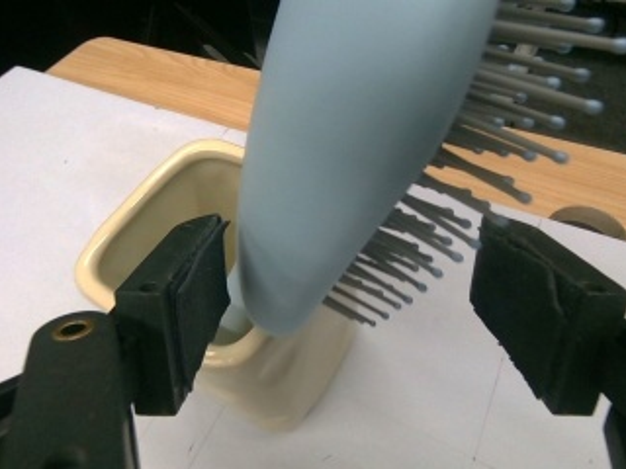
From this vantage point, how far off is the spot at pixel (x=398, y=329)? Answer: 23.4 centimeters.
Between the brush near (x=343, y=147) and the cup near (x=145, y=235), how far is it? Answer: 12.1 centimeters.
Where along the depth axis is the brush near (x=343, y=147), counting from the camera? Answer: 8.0 centimeters.
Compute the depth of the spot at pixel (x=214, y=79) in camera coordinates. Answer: 42.5 centimeters.
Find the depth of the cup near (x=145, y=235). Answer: 17.4 centimeters.
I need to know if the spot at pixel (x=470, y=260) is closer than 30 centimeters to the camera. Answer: Yes.
